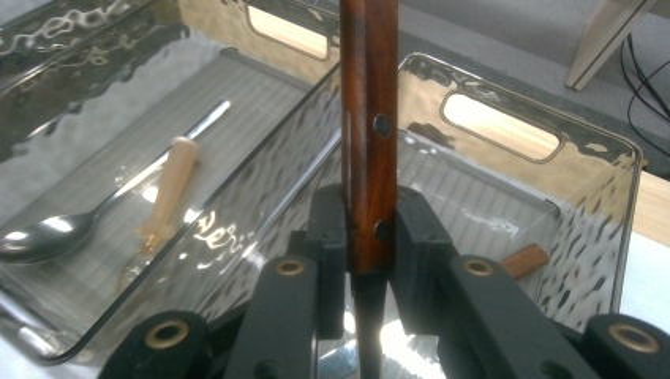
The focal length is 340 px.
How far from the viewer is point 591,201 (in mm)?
227

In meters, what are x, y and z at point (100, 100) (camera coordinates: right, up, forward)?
(-0.174, 0.067, 0.253)

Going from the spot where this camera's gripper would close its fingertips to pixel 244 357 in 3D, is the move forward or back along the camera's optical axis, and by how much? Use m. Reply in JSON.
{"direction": "back", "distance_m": 0.065}

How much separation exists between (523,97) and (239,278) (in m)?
0.219

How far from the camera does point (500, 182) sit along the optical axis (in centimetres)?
27.8

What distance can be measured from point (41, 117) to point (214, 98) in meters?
0.124

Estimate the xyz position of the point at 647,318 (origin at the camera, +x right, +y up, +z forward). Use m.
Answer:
(0.207, -0.085, 0.226)

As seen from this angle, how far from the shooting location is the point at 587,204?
23.1cm

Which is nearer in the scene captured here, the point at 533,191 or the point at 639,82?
the point at 533,191

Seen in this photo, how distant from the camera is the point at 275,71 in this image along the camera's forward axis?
33.1cm

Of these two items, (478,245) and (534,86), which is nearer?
(478,245)

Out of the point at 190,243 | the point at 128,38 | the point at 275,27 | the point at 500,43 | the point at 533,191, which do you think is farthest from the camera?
the point at 500,43

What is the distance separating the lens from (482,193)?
272 millimetres

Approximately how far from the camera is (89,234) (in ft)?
0.752

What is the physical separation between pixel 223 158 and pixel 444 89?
0.580 feet

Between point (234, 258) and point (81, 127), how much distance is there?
153 mm

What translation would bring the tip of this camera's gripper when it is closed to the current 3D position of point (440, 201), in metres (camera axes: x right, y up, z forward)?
(0.073, -0.002, 0.153)

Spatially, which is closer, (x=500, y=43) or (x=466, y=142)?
(x=466, y=142)

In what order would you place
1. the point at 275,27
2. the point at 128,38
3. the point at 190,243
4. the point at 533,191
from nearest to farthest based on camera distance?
the point at 190,243 < the point at 128,38 < the point at 533,191 < the point at 275,27

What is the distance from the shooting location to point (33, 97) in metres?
0.214

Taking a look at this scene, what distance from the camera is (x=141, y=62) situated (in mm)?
269

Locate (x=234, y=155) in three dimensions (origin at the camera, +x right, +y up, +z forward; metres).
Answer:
(-0.080, 0.028, 0.275)

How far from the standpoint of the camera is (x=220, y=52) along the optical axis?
0.339 metres

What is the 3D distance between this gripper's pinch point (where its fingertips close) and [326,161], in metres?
0.082

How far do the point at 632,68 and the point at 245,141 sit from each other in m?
1.883

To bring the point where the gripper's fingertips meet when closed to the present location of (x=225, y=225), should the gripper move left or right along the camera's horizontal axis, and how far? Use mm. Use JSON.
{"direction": "left", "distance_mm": 70}

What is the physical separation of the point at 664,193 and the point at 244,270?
35.1 centimetres
